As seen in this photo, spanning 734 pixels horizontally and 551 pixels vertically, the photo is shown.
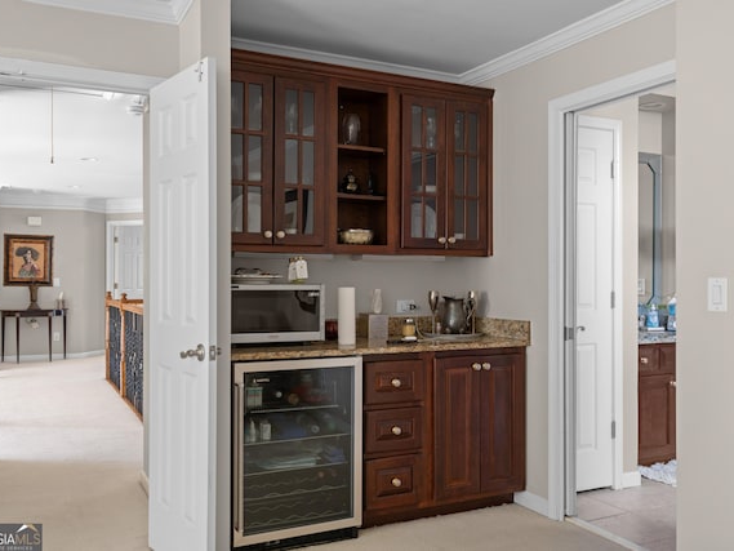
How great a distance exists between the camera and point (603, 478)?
4.17 meters

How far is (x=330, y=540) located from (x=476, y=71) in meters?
2.88

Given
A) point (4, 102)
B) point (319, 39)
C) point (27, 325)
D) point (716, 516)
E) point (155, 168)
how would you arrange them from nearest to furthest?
point (716, 516) → point (155, 168) → point (319, 39) → point (4, 102) → point (27, 325)

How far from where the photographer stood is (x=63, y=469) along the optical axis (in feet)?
15.3

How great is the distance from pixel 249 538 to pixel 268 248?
140 centimetres

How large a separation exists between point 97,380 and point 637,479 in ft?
21.9

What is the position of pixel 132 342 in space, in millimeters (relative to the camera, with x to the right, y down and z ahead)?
(-2319, 662, 6751)

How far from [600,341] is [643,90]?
1543mm

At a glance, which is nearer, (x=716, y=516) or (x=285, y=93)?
(x=716, y=516)

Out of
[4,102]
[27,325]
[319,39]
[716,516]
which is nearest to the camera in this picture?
[716,516]

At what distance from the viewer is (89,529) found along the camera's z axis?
3.52 meters

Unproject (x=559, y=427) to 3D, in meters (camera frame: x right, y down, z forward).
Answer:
(1.06, 0.84, 3.74)

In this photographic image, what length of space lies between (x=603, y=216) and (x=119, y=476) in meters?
3.51

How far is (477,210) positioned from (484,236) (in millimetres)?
162

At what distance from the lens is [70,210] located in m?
11.0

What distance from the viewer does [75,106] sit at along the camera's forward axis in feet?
17.6

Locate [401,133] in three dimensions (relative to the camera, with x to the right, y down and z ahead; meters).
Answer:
(0.20, -0.81, 3.88)

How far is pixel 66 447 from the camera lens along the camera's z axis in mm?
5255

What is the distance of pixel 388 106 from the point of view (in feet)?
12.6

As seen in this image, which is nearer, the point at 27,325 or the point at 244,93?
the point at 244,93

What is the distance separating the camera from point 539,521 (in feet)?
12.0

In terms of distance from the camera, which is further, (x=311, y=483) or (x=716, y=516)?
(x=311, y=483)

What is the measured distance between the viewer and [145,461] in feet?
14.1
